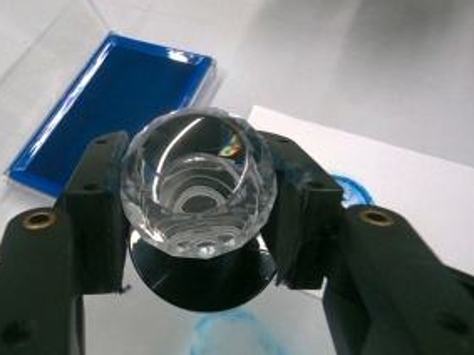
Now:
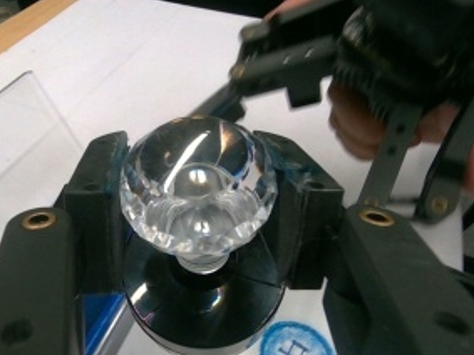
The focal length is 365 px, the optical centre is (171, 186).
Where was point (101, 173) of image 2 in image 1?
on the gripper
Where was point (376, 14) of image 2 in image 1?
out of view
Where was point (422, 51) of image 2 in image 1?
out of view
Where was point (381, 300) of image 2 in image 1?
on the gripper
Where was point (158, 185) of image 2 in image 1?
moved
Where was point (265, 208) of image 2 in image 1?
moved
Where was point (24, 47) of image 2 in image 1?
out of view
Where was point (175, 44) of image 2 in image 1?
out of view
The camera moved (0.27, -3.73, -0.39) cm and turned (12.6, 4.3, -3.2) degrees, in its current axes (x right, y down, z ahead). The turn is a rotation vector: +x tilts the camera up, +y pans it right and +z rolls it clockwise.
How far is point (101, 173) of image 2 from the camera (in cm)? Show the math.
Same point in image 1: it moves with the camera, so can't triangulate
Estimated depth ≈ 8.7 cm
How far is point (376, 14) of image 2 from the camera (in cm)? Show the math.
Same point in image 1: out of view, so can't triangulate
Estimated depth ≈ 15.6 cm
